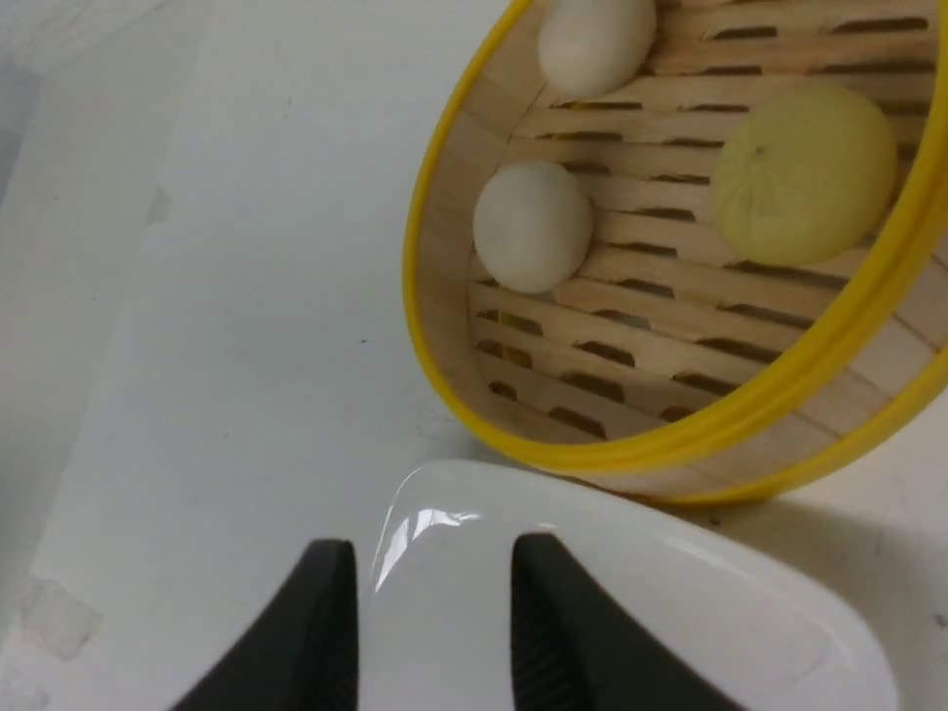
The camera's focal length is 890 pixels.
The breadth of the off-white bun at 531,213 is about 0.047 m.
From the lens, the off-white bun at 531,213 is about 0.351 m away.
